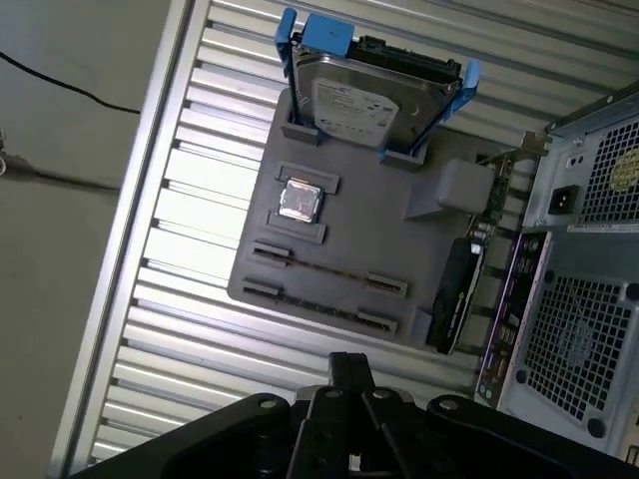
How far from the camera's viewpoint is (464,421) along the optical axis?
0.10 metres

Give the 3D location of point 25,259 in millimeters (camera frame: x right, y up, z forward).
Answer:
(-904, -50, 1197)

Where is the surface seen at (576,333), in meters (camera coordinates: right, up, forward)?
(0.172, -0.061, 0.263)

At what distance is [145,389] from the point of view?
38.0cm

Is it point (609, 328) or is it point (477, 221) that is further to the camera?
point (477, 221)

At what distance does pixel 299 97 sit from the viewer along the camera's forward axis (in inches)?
11.52

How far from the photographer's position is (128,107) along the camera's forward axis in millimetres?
1206

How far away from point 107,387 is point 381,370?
0.874 ft

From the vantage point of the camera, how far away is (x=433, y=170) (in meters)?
0.37

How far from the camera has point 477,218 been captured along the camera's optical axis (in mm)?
312

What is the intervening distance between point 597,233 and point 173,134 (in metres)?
0.36

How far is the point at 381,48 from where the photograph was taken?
22.4 centimetres

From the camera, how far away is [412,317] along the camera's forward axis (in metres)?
0.37

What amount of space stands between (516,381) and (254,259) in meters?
0.24

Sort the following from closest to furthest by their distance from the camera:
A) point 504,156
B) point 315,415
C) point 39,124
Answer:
point 315,415, point 504,156, point 39,124

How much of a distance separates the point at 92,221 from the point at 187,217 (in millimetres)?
997

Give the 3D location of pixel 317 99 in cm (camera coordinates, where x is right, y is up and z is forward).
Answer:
(-0.2, 10.4, 28.4)

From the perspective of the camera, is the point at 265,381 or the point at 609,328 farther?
the point at 265,381

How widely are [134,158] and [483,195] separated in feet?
1.03

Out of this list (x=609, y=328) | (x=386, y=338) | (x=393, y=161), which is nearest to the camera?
(x=609, y=328)

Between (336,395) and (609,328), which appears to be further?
(609,328)

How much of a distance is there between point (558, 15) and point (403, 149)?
8.32 inches

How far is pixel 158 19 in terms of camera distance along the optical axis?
1.21m
